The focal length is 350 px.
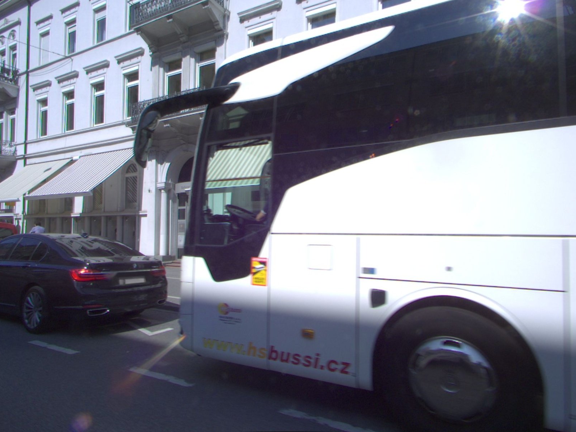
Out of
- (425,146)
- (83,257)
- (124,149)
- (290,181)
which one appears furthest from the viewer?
(124,149)

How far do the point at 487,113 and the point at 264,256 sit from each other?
206 cm

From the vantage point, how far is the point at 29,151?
66.1 feet

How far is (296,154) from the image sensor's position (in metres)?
3.11

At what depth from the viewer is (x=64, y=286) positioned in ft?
16.4

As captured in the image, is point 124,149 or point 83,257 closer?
point 83,257

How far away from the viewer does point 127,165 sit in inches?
647

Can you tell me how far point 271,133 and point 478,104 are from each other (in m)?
1.70

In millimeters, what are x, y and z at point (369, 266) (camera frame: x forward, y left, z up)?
(2802, -648, -388)

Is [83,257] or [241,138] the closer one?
[241,138]

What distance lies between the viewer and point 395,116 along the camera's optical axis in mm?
2741

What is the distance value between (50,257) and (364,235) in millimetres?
5111

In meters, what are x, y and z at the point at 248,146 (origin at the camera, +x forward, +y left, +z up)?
(3.49, 0.39, 0.66)

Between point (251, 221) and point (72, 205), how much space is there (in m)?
18.9

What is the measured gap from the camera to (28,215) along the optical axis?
64.9 ft

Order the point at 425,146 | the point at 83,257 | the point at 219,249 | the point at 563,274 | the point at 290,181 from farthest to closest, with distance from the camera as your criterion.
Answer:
the point at 83,257, the point at 219,249, the point at 290,181, the point at 425,146, the point at 563,274

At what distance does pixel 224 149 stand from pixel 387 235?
1.88m

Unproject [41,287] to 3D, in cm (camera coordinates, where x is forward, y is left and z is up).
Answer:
(533, 374, -105)

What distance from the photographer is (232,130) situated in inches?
133

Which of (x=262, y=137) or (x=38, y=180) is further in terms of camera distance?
(x=38, y=180)

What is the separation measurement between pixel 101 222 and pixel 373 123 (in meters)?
18.3

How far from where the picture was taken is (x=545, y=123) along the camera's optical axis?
2.31 meters

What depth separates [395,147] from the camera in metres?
2.76
